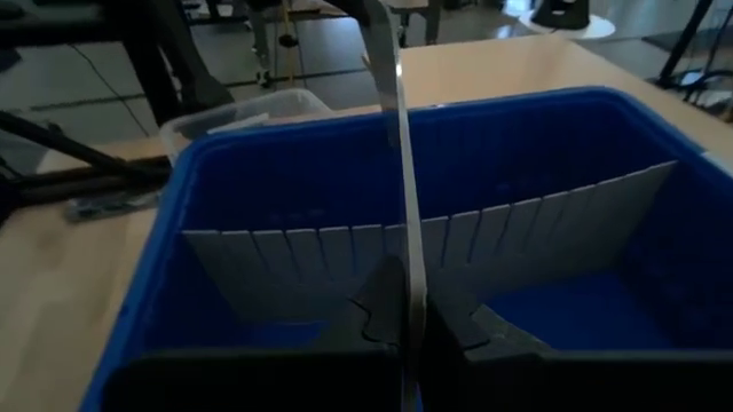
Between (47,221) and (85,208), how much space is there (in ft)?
0.204

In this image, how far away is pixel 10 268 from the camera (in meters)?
0.556

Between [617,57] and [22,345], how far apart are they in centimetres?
347.0

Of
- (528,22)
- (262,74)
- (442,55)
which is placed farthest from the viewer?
(262,74)

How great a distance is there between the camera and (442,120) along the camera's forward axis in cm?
44.9

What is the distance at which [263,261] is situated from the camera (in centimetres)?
38.8

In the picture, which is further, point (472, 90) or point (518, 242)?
point (472, 90)

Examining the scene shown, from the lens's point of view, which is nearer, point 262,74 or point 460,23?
point 262,74

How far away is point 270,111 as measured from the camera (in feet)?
2.188

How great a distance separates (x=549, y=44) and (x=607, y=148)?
944 millimetres

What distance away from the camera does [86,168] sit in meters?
0.697

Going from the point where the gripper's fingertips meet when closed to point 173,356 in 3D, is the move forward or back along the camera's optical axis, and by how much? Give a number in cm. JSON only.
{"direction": "back", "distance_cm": 7.4}

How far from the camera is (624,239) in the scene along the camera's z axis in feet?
1.451

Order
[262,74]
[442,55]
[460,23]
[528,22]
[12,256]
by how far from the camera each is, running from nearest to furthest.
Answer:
1. [12,256]
2. [442,55]
3. [528,22]
4. [262,74]
5. [460,23]

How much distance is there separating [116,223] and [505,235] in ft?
2.029

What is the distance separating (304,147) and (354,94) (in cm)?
208.9

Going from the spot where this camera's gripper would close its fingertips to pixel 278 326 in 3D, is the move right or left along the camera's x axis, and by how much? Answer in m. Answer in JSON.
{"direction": "left", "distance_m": 0.122}

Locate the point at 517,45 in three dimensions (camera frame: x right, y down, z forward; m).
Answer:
(0.492, -0.541, 1.233)

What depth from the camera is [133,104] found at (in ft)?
7.988

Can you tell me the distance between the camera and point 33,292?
527mm

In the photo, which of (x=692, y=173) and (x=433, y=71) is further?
(x=433, y=71)

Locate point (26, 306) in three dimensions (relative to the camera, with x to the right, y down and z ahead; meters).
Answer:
(-0.475, 0.137, 0.511)

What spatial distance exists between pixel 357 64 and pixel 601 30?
63.98 inches

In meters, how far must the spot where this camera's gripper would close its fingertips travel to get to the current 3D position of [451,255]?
0.301

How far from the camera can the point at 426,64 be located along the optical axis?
43.80 inches

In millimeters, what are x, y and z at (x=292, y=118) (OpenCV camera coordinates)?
(-140, -163, 679)

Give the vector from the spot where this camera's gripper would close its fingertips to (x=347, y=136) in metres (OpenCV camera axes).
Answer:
(-0.036, -0.101, 0.328)
